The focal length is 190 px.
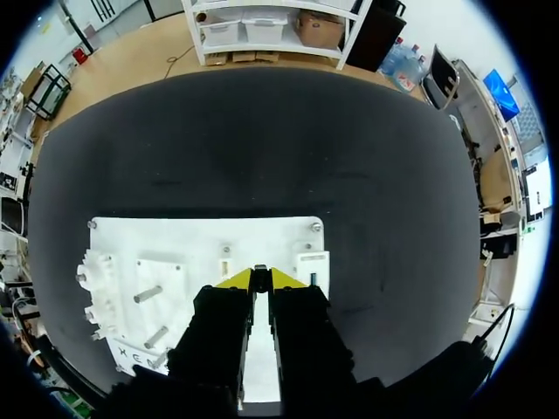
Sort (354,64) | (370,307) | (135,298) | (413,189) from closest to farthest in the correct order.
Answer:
(135,298), (370,307), (413,189), (354,64)

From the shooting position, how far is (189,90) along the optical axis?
0.21 meters

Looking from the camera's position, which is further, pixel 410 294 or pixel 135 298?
pixel 410 294

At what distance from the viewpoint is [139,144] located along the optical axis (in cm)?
19.1

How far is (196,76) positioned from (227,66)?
112.9 cm

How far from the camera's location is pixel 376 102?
223 mm

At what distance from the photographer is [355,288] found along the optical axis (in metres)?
0.17

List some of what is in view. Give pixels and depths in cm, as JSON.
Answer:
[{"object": "white plastic board", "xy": [175, 244], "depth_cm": 16.7}]

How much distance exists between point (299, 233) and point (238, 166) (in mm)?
93

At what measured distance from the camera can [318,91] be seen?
0.714 ft

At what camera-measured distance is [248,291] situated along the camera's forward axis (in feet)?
0.29

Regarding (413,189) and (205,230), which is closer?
(205,230)

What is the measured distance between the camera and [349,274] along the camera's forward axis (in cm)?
17.7

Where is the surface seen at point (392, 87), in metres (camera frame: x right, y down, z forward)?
(1.008, -0.956, 1.034)

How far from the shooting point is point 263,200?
0.19 meters

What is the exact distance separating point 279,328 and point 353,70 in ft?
5.28

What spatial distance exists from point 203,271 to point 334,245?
0.443 feet

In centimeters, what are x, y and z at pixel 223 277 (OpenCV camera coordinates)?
(-4.2, 6.6, 15.5)
